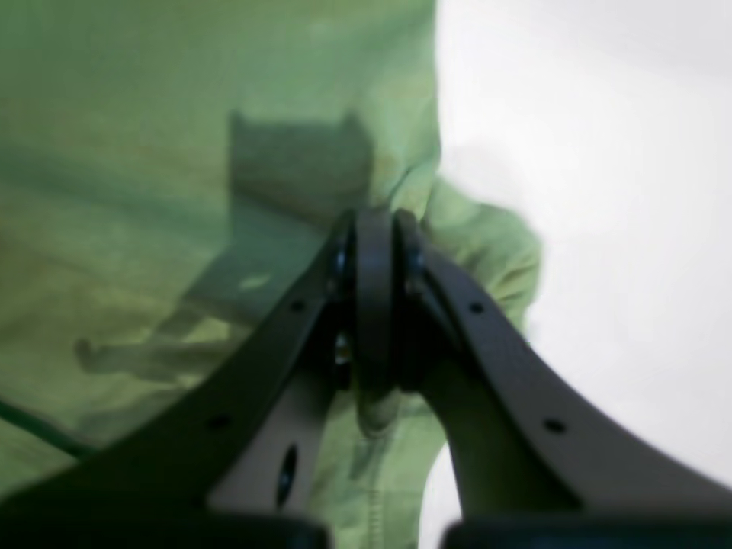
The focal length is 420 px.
Prompt: From this vantage point, how far off is the point at (661, 332)?
A. 12.3 centimeters B. 19.6 centimeters
Response: B

Prompt: From this vantage point, how far off is the point at (528, 94)?
A. 7.6 centimeters B. 14.3 centimeters
Response: B

Prompt: From this vantage point, how far off is the point at (8, 409)?
A. 16.0 centimeters B. 8.6 centimeters
Response: A

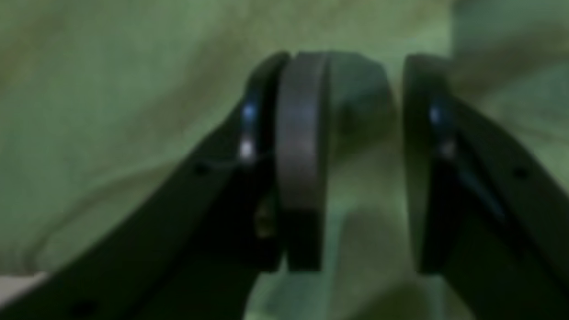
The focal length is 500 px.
Prompt: From this vantage point, how far off is the point at (280, 36)?
A. 6.6 centimeters B. 12.8 centimeters C. 3.4 centimeters D. 25.1 centimeters
Response: B

Prompt: From this vantage point, how far off is the point at (206, 114)?
A. 24.8 centimeters B. 14.3 centimeters
Response: B

Prompt: From this vantage point, how far off is the point at (474, 19)?
A. 10.9 centimeters B. 18.9 centimeters
Response: A

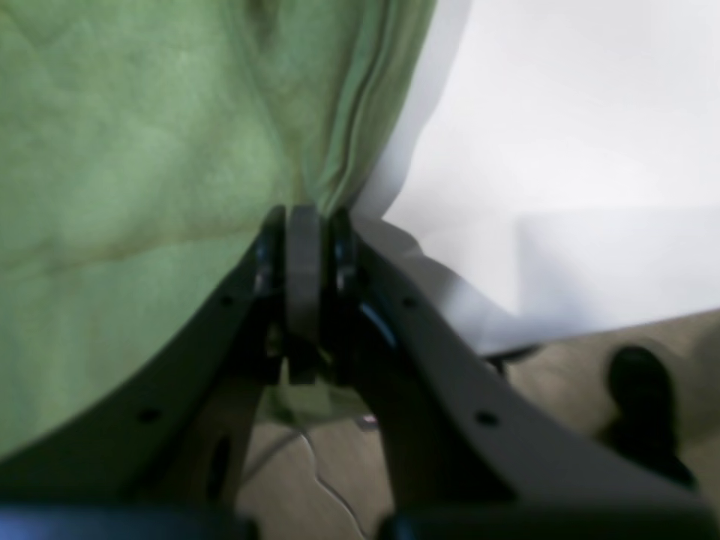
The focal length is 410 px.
Prompt: From this vantage point, how far off is the table at (586, 150)?
A. 10.1 centimeters B. 15.5 centimeters
Response: A

Prompt: From this vantage point, how far off is the point at (444, 237)?
A. 11.6 centimeters B. 5.5 centimeters
Response: A

Prompt: From this vantage point, how far off is the point at (395, 327)?
A. 7.6 centimeters B. 18.9 centimeters C. 12.0 centimeters
Response: A

